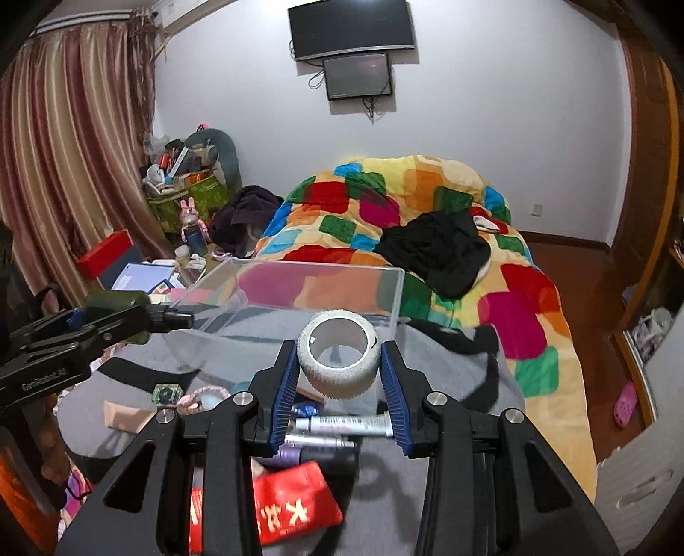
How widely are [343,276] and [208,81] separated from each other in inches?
80.41

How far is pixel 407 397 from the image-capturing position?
0.251 ft

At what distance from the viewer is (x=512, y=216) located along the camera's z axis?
154.1cm

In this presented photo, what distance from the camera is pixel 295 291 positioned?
1.204 ft

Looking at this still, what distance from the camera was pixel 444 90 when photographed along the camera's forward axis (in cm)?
116.7

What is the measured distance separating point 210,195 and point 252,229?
88.8 centimetres

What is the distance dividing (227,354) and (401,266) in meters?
0.45

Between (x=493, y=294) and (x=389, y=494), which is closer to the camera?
(x=389, y=494)

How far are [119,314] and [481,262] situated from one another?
66.9 cm

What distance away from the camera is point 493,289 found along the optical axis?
513 millimetres

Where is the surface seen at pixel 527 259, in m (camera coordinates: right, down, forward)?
(0.528, -0.066, 0.588)

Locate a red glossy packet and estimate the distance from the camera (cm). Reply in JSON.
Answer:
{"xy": [295, 509], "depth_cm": 13.2}

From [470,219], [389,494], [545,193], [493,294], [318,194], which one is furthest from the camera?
[545,193]

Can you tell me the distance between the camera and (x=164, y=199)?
5.025ft

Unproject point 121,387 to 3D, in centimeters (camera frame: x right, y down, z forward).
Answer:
(-28.7, 13.8, 24.6)

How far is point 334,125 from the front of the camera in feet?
4.84

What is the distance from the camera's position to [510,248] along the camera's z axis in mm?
622

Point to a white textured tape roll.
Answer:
(339, 358)

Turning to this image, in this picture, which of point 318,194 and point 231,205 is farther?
point 231,205
